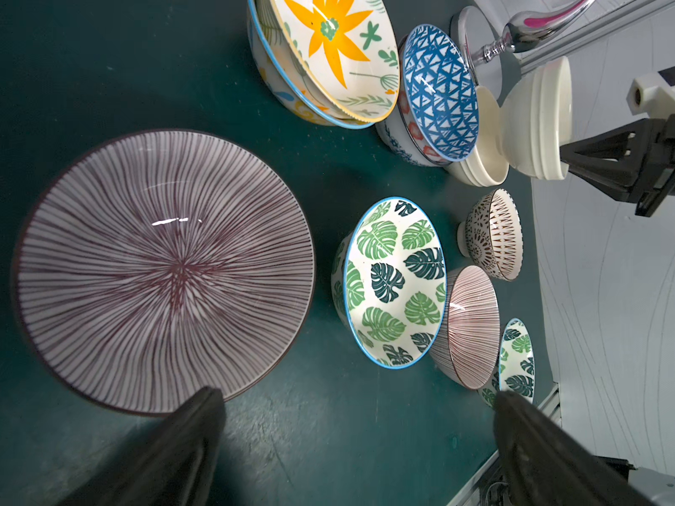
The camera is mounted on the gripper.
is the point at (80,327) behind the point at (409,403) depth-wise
No.

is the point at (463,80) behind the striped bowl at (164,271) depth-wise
Yes.

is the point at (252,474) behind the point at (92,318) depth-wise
Yes.

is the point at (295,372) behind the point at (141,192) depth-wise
Yes.

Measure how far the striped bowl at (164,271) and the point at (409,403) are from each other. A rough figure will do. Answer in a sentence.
Going straight from the striped bowl at (164,271) to the point at (409,403) covers 252 mm.

